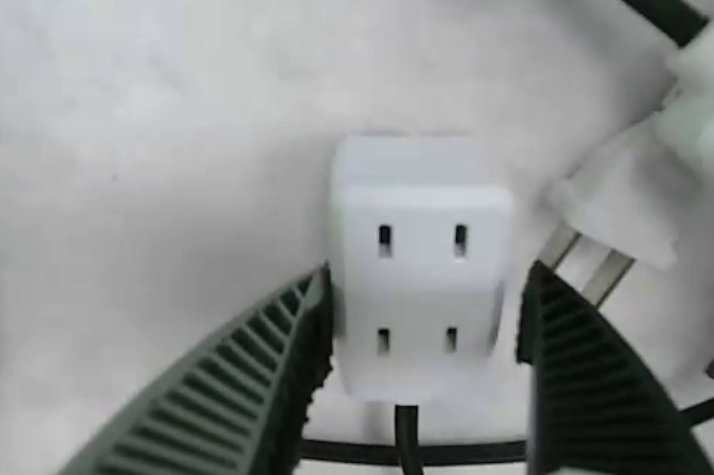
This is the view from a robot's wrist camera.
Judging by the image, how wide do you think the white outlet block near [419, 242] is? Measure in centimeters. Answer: 3.0 cm.
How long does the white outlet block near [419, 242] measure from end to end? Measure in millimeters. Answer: 50 mm.
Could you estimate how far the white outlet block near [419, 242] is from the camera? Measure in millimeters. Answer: 108 mm.
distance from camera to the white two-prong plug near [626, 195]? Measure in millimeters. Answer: 123 mm.
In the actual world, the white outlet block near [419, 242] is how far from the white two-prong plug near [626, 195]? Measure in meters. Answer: 0.042 m.
